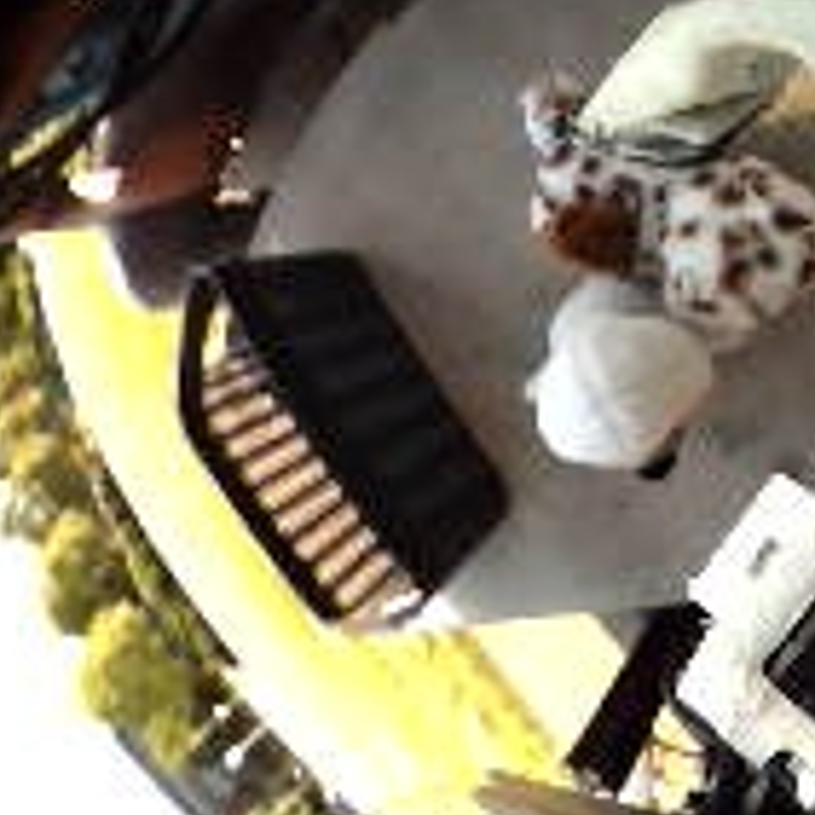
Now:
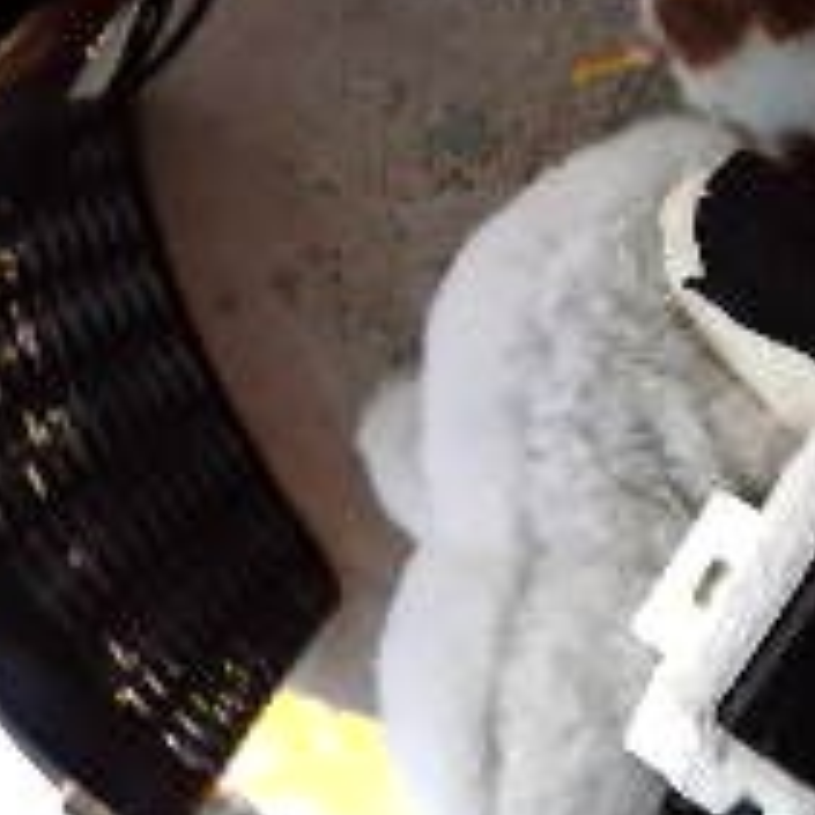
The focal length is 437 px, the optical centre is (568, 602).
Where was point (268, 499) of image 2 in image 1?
[475, 451]
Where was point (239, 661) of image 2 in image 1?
[466, 519]
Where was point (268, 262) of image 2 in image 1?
[468, 343]
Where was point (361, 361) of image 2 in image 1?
[516, 376]
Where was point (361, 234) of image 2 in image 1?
[508, 329]
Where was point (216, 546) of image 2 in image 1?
[454, 467]
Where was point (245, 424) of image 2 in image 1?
[460, 418]
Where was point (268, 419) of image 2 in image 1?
[473, 412]
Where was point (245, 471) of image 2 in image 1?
[463, 437]
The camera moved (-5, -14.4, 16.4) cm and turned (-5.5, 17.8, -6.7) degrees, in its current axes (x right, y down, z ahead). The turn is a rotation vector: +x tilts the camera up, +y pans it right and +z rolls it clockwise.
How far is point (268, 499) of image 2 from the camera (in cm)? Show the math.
In image 1: (475, 451)
Lens distortion: too large to triangulate
Depth by eye ≈ 16.1 cm
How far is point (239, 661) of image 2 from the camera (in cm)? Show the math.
In image 1: (466, 519)
Lens distortion: too large to triangulate
Depth by eye ≈ 15.0 cm
